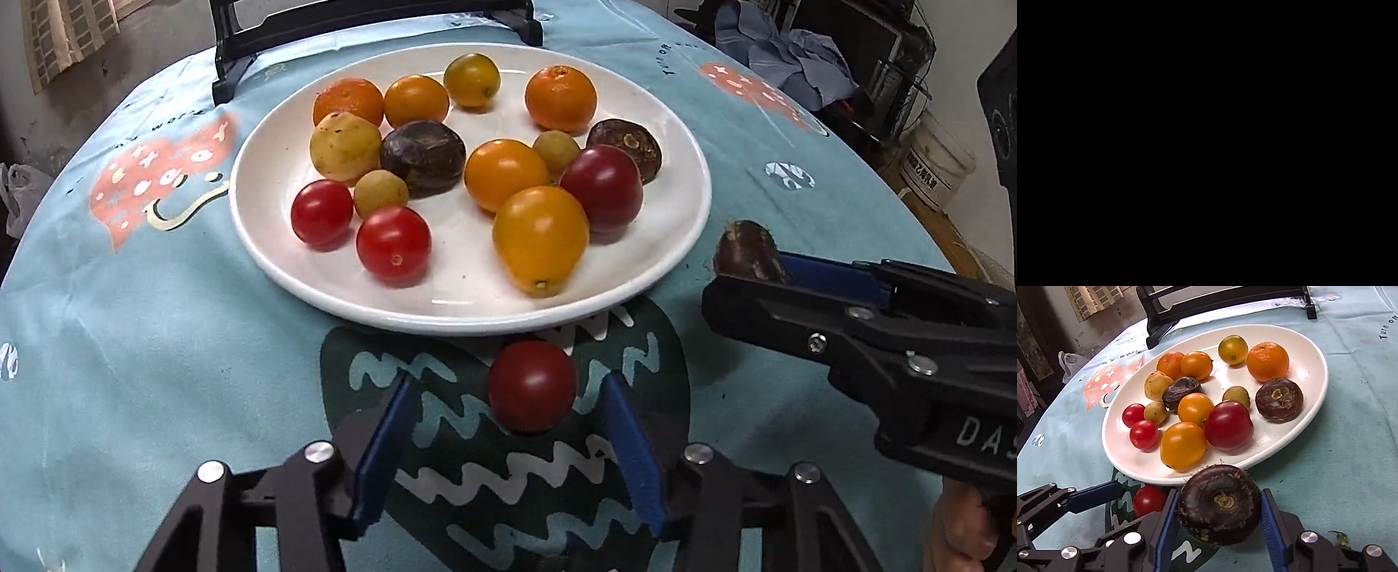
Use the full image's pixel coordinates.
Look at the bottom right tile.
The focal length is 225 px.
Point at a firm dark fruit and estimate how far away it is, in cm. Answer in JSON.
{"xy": [1219, 511], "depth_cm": 10.5}
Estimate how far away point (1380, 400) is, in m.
0.169
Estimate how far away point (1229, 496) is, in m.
0.108
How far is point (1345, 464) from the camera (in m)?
0.154
